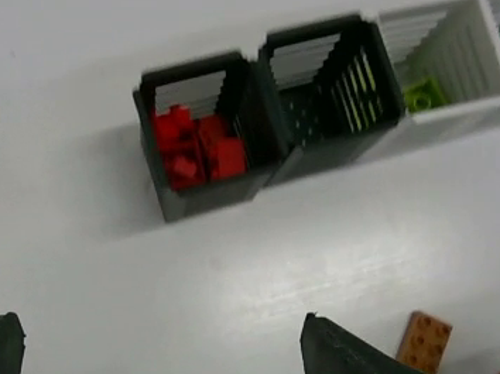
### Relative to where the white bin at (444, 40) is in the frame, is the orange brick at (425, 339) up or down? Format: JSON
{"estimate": "down"}

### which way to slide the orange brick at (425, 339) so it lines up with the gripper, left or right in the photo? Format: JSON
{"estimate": "left"}

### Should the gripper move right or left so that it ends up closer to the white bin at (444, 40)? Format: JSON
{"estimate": "right"}

